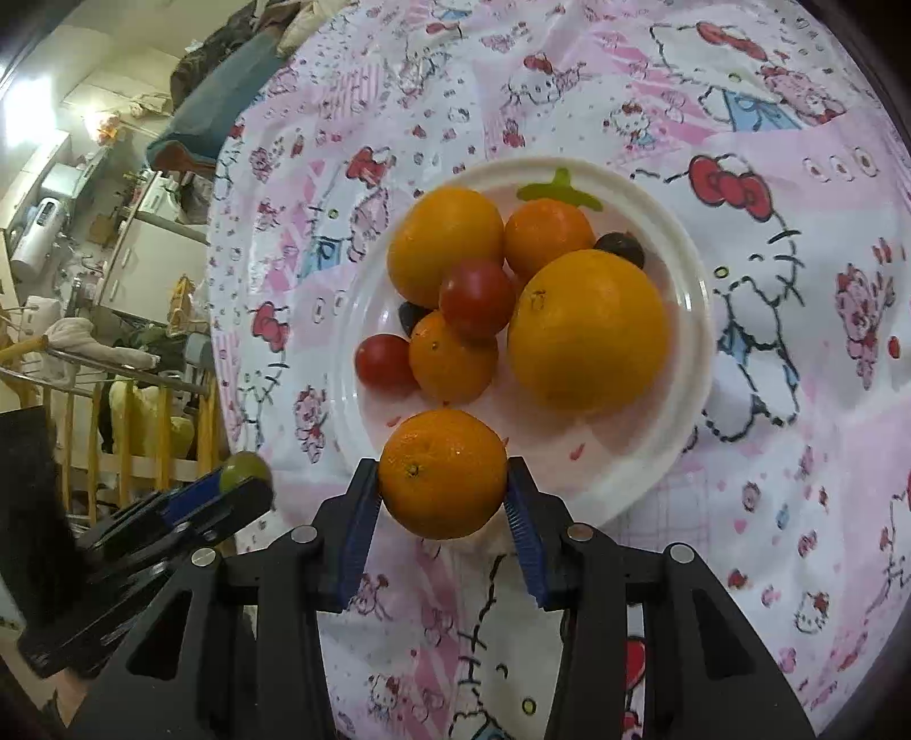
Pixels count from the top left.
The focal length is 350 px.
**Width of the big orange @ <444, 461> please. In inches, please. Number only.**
1.6

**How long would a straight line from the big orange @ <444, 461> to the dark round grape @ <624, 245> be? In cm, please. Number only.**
10.8

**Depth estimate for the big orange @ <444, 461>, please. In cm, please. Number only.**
10.2

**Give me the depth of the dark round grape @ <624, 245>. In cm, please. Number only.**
12.0

